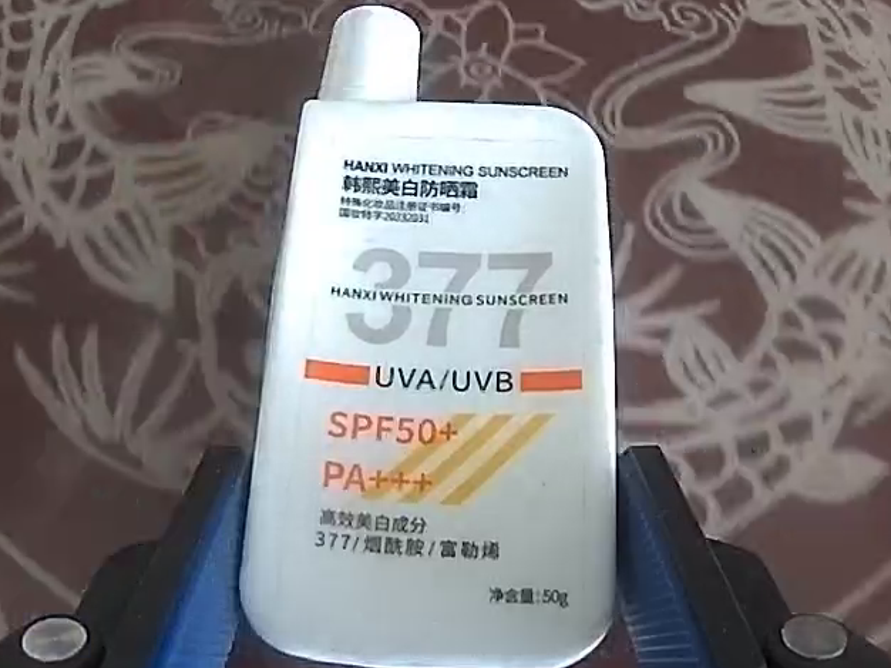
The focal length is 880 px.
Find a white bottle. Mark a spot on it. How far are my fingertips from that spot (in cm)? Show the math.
Where the fingertips would meet: at (431, 485), depth ≈ 12.9 cm
White bottle: at (429, 517), depth ≈ 10.8 cm
Ahead = object depth - fingertip depth = 10.8 - 12.9 = -2.1 cm
Right of the fingertips ≈ 0.0 cm
Down from the fingertips ≈ -0.2 cm
Straight-line distance = √(ahead² + right² + down²) = √((-2.1)² + 0.0² + (-0.2)²) = 2.1 cm
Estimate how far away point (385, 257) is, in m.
0.127
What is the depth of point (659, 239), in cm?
15.1
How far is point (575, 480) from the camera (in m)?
0.110
